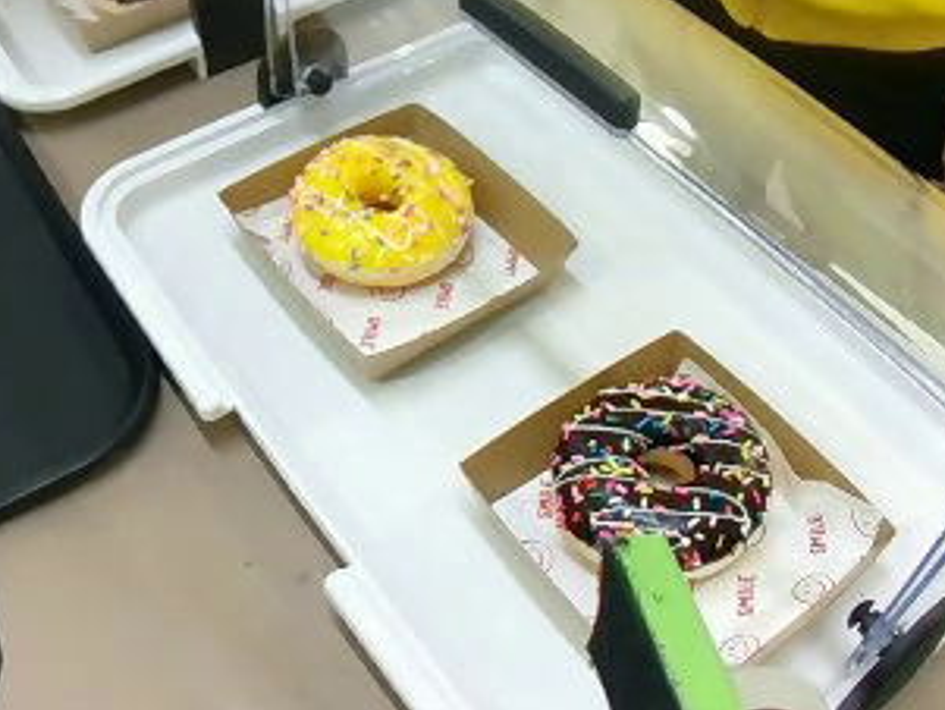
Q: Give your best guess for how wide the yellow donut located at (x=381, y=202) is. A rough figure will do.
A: 90 millimeters
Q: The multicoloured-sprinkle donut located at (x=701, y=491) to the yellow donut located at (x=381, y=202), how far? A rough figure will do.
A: 226 millimeters
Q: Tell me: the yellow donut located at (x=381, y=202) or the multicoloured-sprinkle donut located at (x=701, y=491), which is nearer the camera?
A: the multicoloured-sprinkle donut
